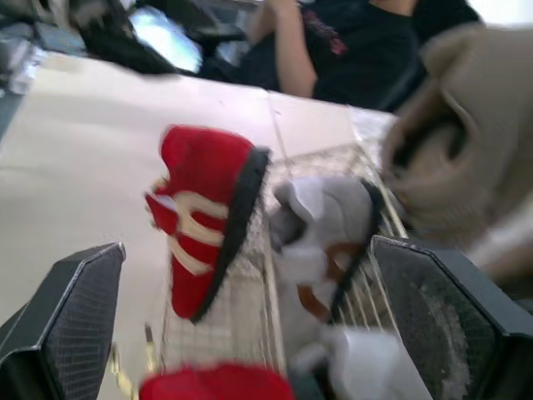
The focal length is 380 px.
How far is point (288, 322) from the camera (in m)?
0.268
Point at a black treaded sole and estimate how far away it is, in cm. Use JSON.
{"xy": [247, 191], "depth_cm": 21.9}
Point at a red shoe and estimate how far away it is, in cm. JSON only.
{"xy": [204, 206], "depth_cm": 22.8}
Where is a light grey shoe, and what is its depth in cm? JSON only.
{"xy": [324, 223], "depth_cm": 23.5}
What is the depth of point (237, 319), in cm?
37.2
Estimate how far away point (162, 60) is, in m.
0.286
